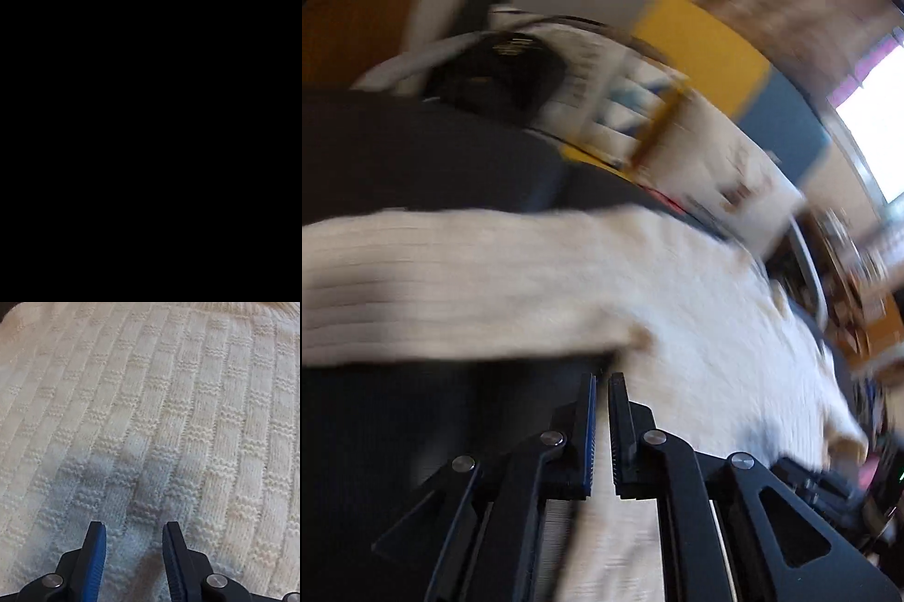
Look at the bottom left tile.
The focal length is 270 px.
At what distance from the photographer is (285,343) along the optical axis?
180mm

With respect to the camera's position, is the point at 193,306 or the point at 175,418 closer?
the point at 175,418

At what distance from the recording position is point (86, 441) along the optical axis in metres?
0.166

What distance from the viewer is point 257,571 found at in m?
0.113

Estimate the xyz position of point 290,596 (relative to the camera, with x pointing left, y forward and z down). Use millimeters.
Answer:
(-44, 67, 44)

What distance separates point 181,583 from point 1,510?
12.7cm

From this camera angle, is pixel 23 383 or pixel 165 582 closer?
pixel 165 582

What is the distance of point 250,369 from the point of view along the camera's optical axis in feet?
0.564

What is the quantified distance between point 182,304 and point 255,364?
0.318 feet

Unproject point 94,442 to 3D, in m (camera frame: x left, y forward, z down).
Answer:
(0.034, 0.165, -0.006)

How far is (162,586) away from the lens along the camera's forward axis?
0.119 m

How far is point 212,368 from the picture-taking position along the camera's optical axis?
0.580ft

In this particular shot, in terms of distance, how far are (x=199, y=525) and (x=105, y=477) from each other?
0.193 feet

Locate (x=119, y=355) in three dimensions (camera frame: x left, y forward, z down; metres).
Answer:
(0.023, 0.199, -0.074)

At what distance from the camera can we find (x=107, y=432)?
0.166m

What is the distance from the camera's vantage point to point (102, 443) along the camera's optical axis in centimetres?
16.3

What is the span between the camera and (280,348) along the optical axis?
17.8cm

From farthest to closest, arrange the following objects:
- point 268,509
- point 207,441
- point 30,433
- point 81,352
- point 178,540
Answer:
1. point 81,352
2. point 30,433
3. point 207,441
4. point 268,509
5. point 178,540

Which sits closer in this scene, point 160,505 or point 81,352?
point 160,505

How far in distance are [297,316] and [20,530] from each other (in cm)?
27.4

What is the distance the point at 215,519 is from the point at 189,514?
0.045ft

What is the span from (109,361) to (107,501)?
0.109 m

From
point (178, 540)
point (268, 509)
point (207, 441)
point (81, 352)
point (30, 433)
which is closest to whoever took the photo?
point (178, 540)
